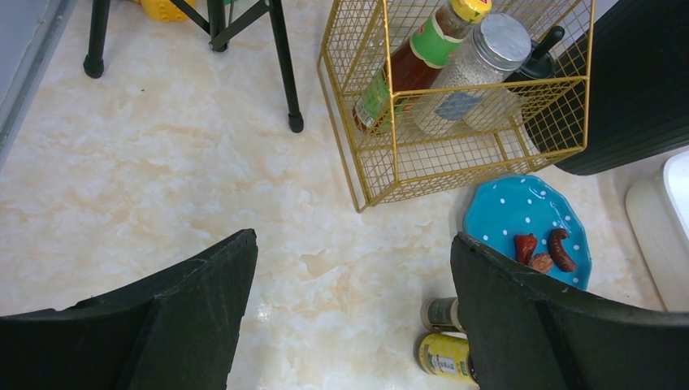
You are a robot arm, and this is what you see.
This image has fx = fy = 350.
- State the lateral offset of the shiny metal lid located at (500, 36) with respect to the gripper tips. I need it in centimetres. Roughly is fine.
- 14 centimetres right
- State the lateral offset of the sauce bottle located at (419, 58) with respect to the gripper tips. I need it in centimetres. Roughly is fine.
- 6 centimetres right
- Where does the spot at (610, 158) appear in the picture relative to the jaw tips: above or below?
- above
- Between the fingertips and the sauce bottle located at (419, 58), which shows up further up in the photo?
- the sauce bottle located at (419, 58)
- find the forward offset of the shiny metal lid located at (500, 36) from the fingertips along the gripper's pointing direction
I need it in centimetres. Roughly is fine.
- 24 centimetres
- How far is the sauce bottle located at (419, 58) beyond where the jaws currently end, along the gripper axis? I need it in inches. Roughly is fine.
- 8 inches
